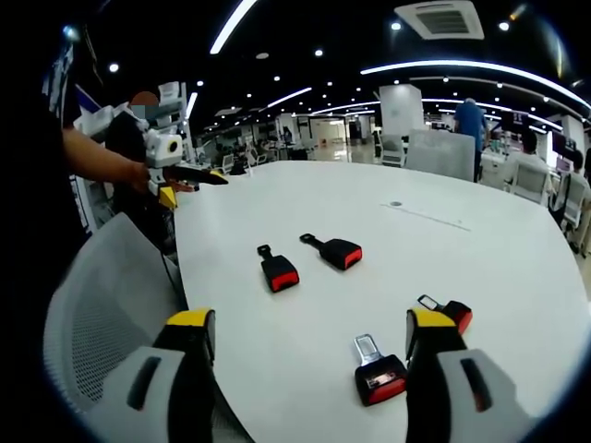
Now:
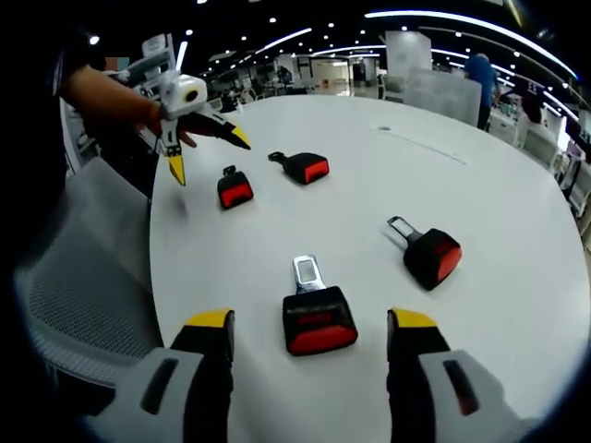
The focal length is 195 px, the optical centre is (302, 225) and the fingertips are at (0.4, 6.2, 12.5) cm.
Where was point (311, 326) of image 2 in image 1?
[380, 383]
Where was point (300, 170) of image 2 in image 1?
[340, 258]
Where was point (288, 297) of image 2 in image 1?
[359, 368]
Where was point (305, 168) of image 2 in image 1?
[344, 257]
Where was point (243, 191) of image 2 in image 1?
[291, 278]
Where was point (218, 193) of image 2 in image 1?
[266, 278]
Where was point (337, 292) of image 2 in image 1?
[394, 358]
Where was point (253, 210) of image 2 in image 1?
[302, 295]
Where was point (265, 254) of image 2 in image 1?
[326, 336]
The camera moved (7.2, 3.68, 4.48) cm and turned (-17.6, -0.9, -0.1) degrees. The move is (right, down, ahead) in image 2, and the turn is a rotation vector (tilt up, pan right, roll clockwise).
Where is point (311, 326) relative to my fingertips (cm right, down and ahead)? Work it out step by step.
Same point in image 1: (380, 383)
Lens distortion: too large to triangulate
Depth ≈ 11.6 cm
Right of the camera ≈ 0.6 cm
Down from the camera ≈ 6.6 cm
From the fingertips = (right, down, depth) − fingertips = (0.6, 6.6, 11.6) − (0.4, 6.2, 12.5) = (0.2, 0.4, -0.9) cm
Between the fingers? yes
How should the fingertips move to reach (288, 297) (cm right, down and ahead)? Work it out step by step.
Same point in image 1: (359, 368)
Lens distortion: too large to triangulate
Depth ≈ 13.8 cm
Right of the camera ≈ -1.1 cm
Down from the camera ≈ 5.4 cm
From the fingertips = (right, down, depth) − fingertips = (-1.1, 5.4, 13.8) − (0.4, 6.2, 12.5) = (-1.5, -0.8, 1.3) cm
Between the fingers? maybe
